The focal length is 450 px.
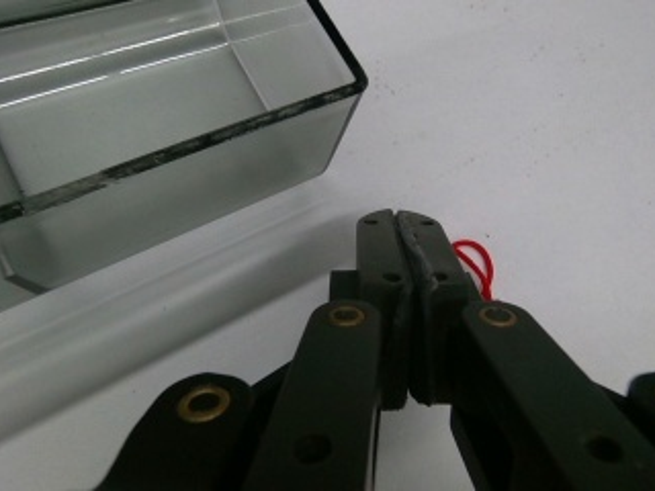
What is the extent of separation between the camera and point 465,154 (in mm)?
124

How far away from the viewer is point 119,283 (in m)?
0.099

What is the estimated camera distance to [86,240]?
0.246ft

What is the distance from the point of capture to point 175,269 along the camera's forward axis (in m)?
0.101

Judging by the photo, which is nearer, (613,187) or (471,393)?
(471,393)

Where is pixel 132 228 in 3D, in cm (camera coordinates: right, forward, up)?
(-3.4, 8.0, 0.3)

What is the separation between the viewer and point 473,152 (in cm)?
12.5

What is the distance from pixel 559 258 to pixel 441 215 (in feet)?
0.122

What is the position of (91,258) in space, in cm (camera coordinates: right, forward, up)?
(-4.3, 8.4, -0.2)

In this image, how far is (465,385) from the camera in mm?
69

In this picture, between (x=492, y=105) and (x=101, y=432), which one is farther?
(x=492, y=105)

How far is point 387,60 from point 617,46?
3.60 inches

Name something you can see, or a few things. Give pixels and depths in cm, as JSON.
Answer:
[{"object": "compartment box", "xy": [134, 113], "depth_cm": 11.0}]

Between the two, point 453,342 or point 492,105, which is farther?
point 492,105

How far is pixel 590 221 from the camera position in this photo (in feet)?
0.414

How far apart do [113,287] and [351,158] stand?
0.063m

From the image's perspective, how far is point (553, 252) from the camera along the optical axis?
0.120m

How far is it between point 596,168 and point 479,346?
0.338 ft
